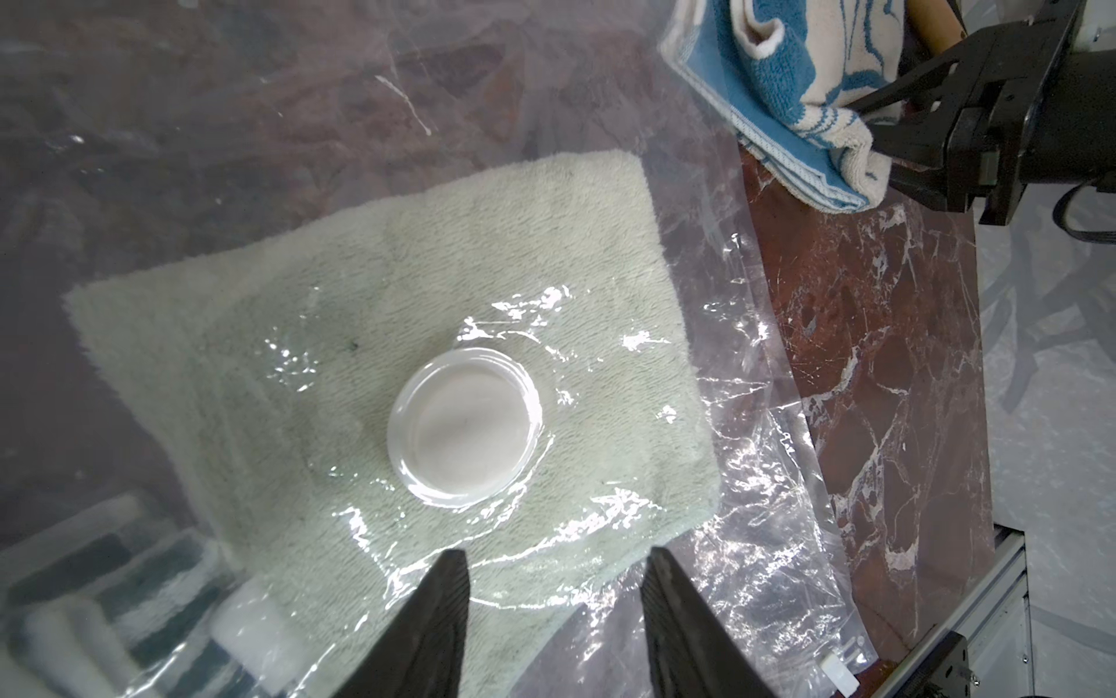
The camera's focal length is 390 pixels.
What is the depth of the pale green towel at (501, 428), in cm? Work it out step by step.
True size ≈ 20.5 cm
Edge pixels: (202, 516), (692, 373)
Apparent size = √((692 - 202)² + (516 - 373)²) = 510 px
Depth = focal length · true size / apparent size = 390 · 20.5 / 510 = 15.7 cm
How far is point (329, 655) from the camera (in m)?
0.143
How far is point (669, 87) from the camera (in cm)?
21.9
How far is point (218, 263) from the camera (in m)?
0.130
